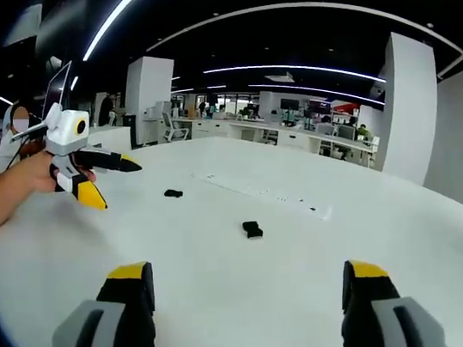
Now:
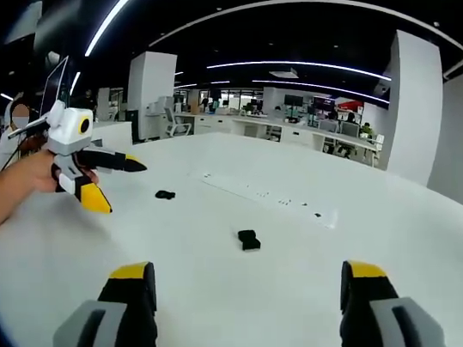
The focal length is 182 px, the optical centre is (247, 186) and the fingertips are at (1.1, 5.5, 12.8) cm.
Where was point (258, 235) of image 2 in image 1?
[260, 225]
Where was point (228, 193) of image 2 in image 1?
[231, 191]
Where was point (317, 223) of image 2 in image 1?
[312, 216]
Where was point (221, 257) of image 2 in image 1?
[222, 253]
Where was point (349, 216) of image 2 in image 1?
[342, 211]
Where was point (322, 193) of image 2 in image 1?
[319, 192]
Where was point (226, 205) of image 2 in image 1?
[229, 202]
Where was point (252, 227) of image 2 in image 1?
[255, 219]
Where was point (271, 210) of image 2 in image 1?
[272, 205]
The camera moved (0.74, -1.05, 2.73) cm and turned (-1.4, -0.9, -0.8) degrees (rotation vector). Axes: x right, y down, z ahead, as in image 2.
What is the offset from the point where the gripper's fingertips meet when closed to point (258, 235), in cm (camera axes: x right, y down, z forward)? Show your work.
Same point in image 1: (260, 225)
Lens distortion: small
With the camera's turn undone = (260, 225) rotated by (1.4, 0.9, 0.8) degrees = (262, 221)
Shift in y = 221 - 235 = -14 px
Pixels from centre = 221 - 186 = 35 px
Depth = (focal length * move down - pixels from centre * move ahead) / shift = (182 * (-1.05) - 35 * 2.73) / (-14) = (-191.1 - 95.55) / (-14) = -286.65 / (-14) = 20.5 cm
Right of the camera = (x - centre x) * depth / focal length = (258 - 247) * 20.5 / 182 = 1.2 cm
Down from the camera = (y - centre y) * depth / focal length = (235 - 186) * 20.5 / 182 = 5.5 cm
Offset = (right, down, depth) - fingertips = (1.2, 5.5, 20.5) - (1.1, 5.5, 12.8) = (0.1, 0.0, 7.7) cm
Between the fingers? no
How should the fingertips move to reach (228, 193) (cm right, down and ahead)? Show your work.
Same point in image 1: (231, 191)
Lens distortion: small
With the camera's turn undone = (231, 191) rotated by (1.4, 0.9, 0.8) degrees = (234, 186)
Shift in y = 186 - 193 = -7 px, too small to triangulate
Depth ~ 30.3 cm
Right of the camera = (x - centre x) * depth / focal length = (228 - 247) * 30.3 / 182 = -3.2 cm
Down from the camera = (y - centre y) * depth / focal length = (193 - 186) * 30.3 / 182 = 1.2 cm
Offset = (right, down, depth) - fingertips = (-3.2, 1.2, 30.3) - (1.1, 5.5, 12.8) = (-4.3, -4.3, 17.5) cm
Between the fingers? no
